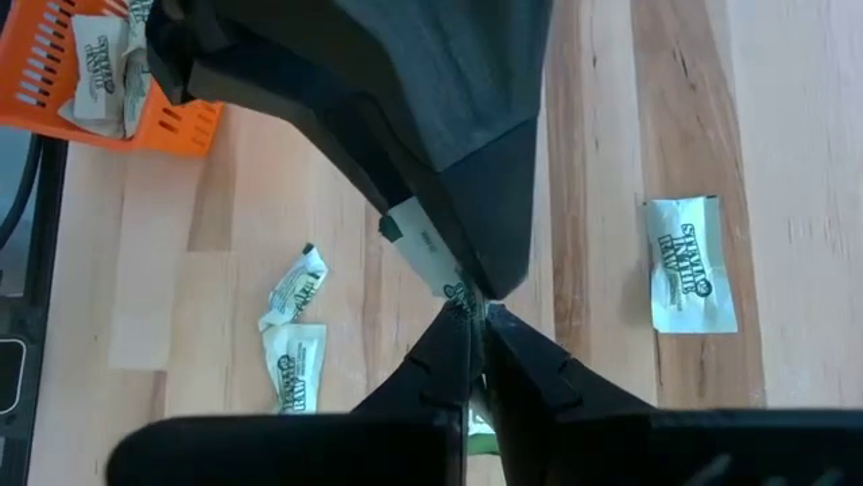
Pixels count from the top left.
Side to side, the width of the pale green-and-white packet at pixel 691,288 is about 0.03 meters.
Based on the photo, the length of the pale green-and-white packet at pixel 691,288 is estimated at 0.06 meters.
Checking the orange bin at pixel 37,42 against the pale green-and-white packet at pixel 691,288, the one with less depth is the pale green-and-white packet.
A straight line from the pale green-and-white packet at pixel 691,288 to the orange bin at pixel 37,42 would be 0.37 meters long.
